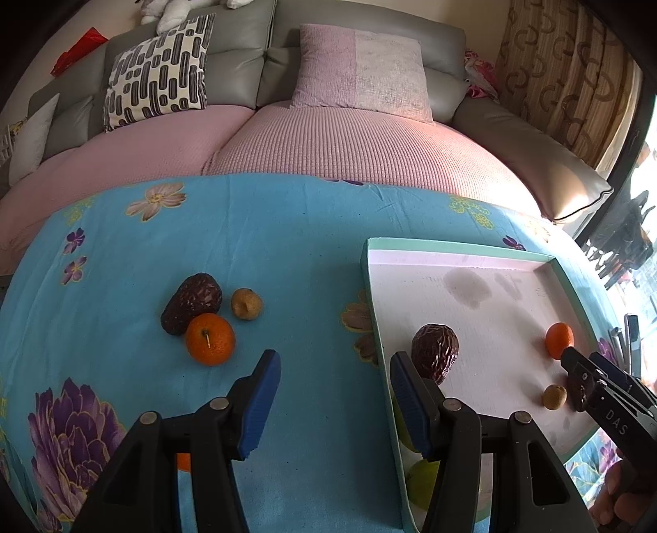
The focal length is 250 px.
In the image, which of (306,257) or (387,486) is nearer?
(387,486)

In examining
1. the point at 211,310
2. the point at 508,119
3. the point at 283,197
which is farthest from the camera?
the point at 508,119

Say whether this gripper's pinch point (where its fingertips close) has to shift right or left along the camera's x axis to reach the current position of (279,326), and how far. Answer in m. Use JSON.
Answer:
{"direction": "left", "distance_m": 0.040}

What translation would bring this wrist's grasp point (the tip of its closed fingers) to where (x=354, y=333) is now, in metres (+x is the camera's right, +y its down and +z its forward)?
(0.017, -0.001, 0.060)

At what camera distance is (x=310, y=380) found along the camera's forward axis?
0.164 metres

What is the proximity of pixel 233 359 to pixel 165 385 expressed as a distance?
5.8cm

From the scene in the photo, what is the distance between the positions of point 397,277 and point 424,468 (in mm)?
162

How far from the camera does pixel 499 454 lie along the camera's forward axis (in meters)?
0.058

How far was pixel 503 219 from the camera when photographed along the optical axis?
330 mm

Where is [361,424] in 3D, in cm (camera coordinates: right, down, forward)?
(1.9, 8.9, 14.9)

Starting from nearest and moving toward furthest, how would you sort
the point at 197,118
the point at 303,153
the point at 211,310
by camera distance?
the point at 211,310, the point at 303,153, the point at 197,118

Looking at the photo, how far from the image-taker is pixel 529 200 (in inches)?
17.07

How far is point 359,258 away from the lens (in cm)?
23.6

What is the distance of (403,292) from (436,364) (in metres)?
0.079

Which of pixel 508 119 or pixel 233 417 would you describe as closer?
pixel 233 417

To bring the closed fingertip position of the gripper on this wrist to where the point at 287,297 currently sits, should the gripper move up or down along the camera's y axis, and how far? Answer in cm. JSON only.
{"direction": "up", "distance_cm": 2.8}

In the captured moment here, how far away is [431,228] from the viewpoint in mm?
278

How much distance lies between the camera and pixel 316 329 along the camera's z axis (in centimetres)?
18.8

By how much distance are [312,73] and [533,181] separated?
0.652m

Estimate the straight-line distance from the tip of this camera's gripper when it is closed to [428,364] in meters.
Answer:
0.071

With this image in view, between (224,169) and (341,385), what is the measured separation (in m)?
0.369

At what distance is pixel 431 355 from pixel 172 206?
312 mm

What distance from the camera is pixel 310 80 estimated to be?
0.497 meters

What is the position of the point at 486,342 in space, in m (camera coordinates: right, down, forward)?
(0.139, 0.048, 0.195)

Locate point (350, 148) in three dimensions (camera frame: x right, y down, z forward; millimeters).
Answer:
(29, -239, 380)

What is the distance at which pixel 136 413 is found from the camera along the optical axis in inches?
4.84

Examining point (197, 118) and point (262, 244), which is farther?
point (197, 118)
